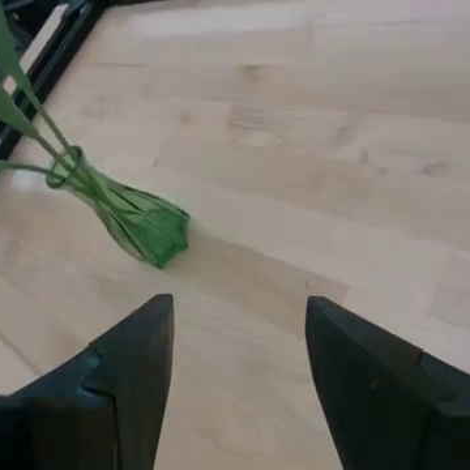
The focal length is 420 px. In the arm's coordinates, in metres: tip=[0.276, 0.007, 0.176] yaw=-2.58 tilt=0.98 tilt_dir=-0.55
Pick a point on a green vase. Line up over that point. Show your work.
Green vase: at (142, 227)
Going straight down, the gripper lands at: (395, 390)
Error right in the image ≈ -0.165 m
Error up in the image ≈ 0.138 m
Image right, in the arm's axes = (cos(yaw), sin(yaw)) = (cos(-2.58), sin(-2.58)) = (-0.846, -0.533)
Image up, in the arm's axes = (-sin(yaw), cos(yaw)) = (0.533, -0.846)
Move = error right × image right + error up × image up = -0.165 × (-0.846, -0.533) + 0.138 × (0.533, -0.846) = (0.213, -0.029) m
Target = tip + move = (0.276, 0.007) + (0.213, -0.029) = (0.489, -0.022) m
Length of the move = √(0.213² + (-0.029)²) = 0.215 m
Already lined up (within 0.02 m)? 0.215 ≥ 0.02, so no
